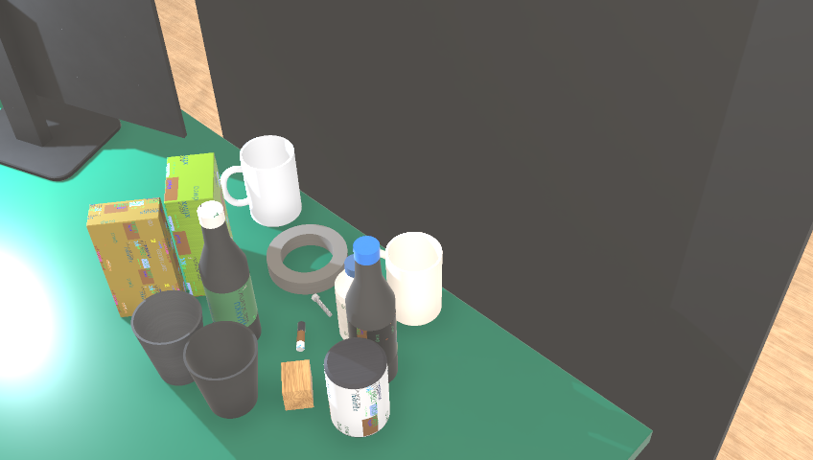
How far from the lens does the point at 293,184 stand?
1.35 meters

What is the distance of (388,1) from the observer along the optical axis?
1540 millimetres

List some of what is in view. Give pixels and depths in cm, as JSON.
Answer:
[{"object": "block", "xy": [296, 384], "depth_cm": 112.9}]

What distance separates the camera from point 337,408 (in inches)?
42.67

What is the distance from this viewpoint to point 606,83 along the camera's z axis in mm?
1298

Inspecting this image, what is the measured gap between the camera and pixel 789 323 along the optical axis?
2212 millimetres

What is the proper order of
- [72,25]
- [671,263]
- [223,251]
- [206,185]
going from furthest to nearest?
[671,263] → [72,25] → [206,185] → [223,251]

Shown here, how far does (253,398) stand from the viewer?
1.14 meters

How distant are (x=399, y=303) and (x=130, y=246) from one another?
1.161ft

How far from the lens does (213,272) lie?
3.655ft

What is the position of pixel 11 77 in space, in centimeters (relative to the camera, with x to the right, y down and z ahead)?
(-60.9, -23.6, 141.0)

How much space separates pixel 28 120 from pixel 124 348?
0.47 m

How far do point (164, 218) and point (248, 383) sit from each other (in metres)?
0.25

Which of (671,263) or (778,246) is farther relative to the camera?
(671,263)

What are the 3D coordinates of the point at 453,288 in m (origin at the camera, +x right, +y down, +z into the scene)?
(0.098, 0.122, 1.895)

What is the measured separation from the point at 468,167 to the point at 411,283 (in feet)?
1.64

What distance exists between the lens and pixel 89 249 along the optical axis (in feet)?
4.44
